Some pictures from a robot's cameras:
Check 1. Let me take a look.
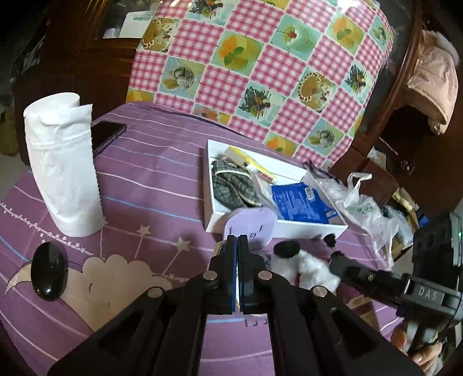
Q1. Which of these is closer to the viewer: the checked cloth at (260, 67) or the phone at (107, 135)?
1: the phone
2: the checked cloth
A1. 1

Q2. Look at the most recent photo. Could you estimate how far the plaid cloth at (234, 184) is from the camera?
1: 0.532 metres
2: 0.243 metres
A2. 2

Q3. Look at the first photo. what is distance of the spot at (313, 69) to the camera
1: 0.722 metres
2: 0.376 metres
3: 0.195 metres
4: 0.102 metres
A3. 2

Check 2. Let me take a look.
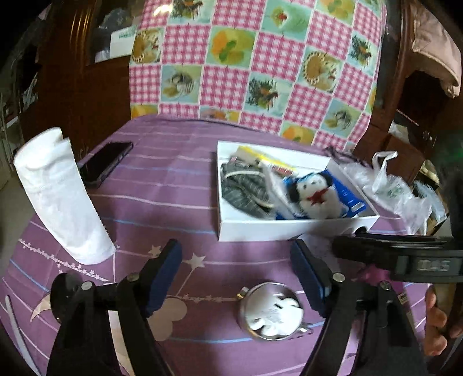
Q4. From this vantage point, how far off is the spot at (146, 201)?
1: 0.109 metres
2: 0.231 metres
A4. 2

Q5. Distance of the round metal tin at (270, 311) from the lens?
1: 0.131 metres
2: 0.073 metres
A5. 1

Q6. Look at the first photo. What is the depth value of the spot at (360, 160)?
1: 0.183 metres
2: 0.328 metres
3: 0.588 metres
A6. 3

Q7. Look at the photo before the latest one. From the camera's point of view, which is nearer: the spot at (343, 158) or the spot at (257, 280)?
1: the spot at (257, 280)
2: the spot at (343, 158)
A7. 1

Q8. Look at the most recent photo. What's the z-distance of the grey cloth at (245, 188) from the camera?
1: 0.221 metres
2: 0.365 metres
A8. 1

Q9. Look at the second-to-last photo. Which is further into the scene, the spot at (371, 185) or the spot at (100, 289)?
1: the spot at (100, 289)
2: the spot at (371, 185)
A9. 2

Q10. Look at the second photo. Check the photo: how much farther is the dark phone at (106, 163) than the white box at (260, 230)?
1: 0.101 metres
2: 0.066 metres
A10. 2

